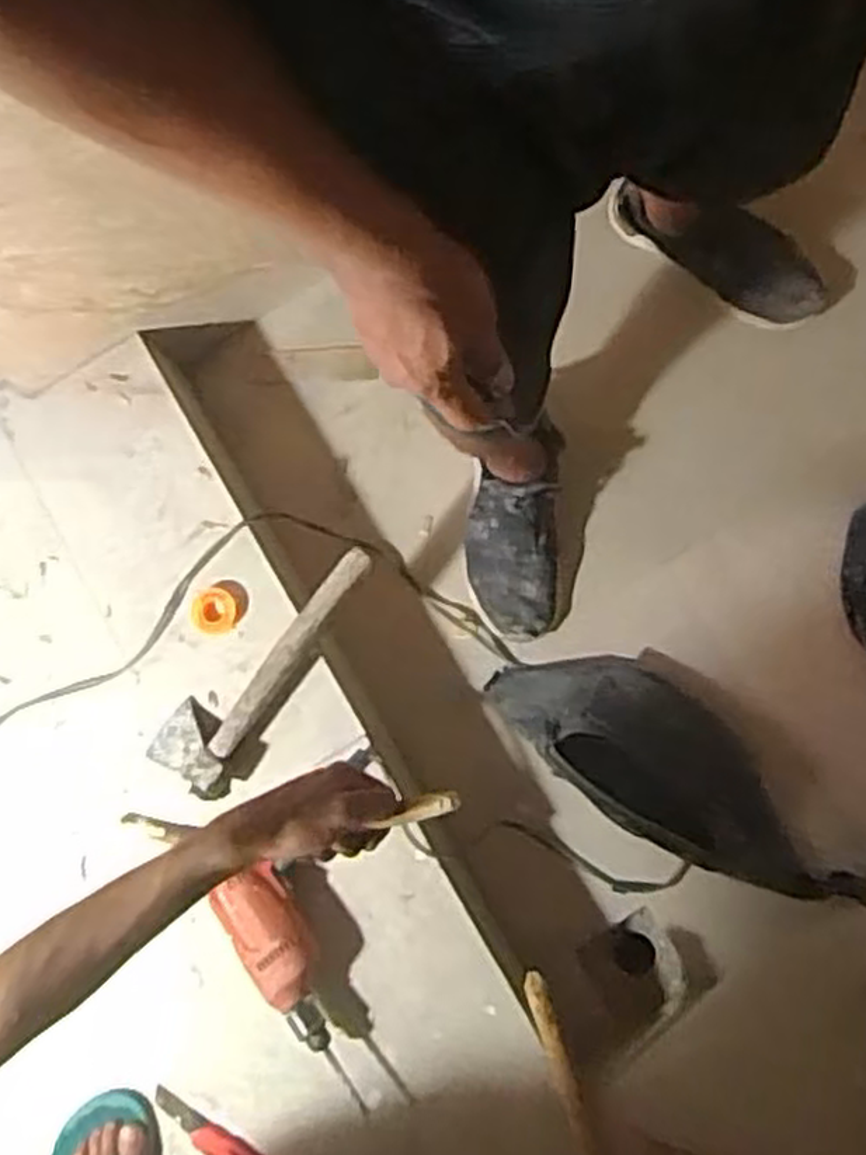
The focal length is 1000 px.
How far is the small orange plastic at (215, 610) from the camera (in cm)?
114.3
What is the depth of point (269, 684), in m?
1.086
